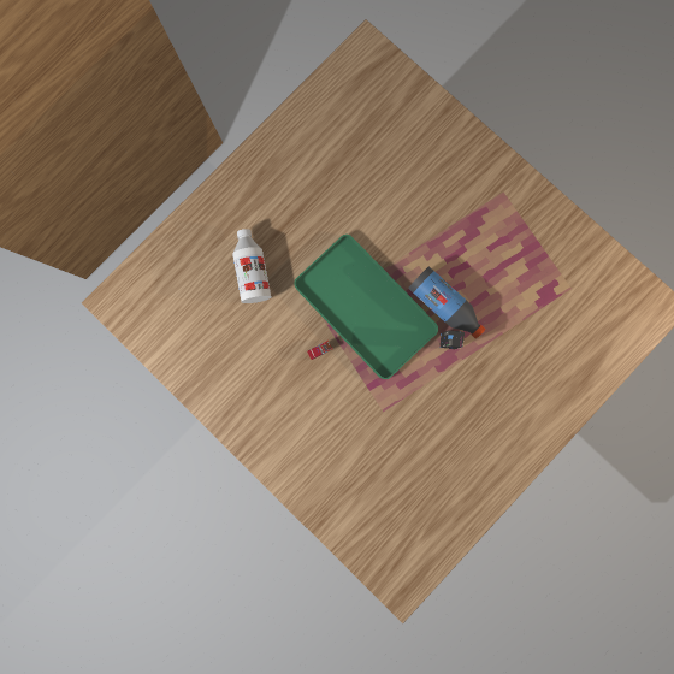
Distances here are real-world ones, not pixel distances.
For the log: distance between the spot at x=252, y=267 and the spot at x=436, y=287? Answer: ~385 mm.
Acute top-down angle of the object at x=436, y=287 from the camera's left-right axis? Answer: ~43°.
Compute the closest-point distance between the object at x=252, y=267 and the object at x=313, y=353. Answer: ~140 mm.
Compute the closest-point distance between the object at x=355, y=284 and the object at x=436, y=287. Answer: ~9 mm.
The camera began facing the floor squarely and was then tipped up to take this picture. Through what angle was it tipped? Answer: ~5°.
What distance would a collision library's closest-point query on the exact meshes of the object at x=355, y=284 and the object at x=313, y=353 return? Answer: ~26 mm.
